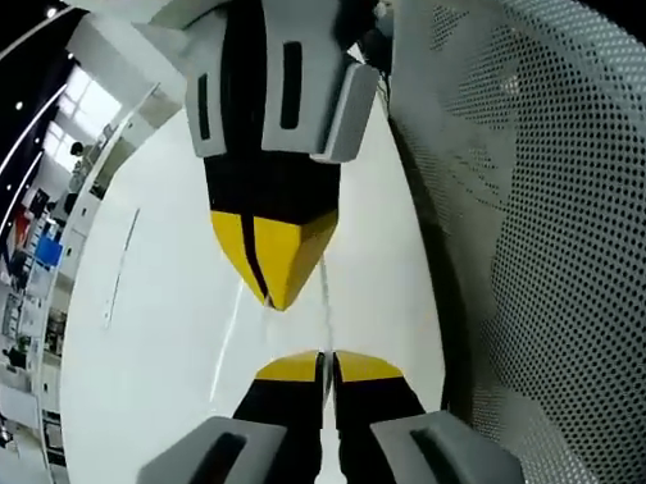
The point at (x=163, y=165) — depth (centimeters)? 58.2 cm
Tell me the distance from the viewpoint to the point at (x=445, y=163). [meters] 0.187 m
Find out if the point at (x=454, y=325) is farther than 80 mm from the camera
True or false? true
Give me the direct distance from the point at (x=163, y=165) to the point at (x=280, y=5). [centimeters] 66.4 cm
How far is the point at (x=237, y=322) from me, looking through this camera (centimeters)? 25.6 cm
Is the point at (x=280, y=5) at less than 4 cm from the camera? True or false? false
